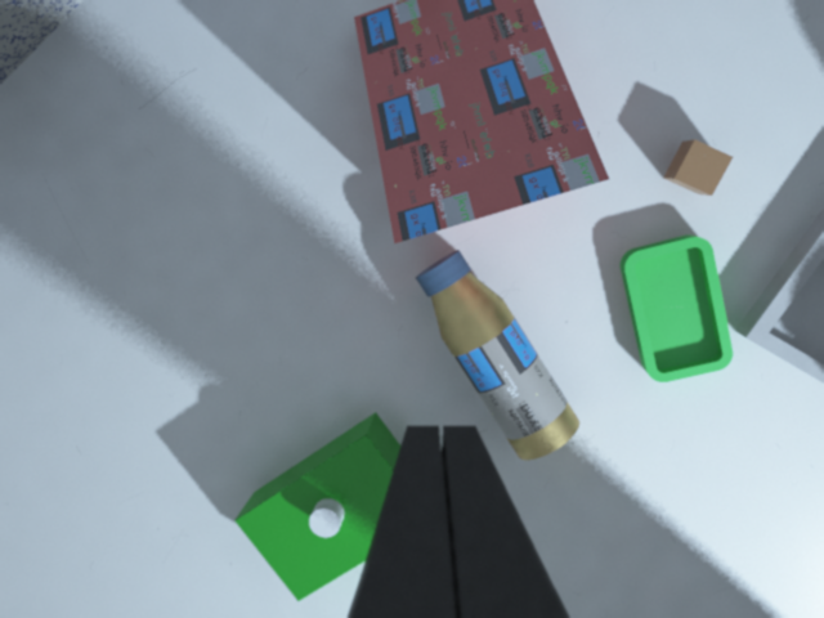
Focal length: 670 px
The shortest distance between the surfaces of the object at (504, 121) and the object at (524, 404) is 2cm.
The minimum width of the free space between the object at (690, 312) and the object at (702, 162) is 2cm.
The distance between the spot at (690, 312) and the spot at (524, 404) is 11cm.
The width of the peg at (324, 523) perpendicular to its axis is 2cm.
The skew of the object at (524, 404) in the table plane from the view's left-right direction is 57°.
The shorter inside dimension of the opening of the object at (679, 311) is 4cm.
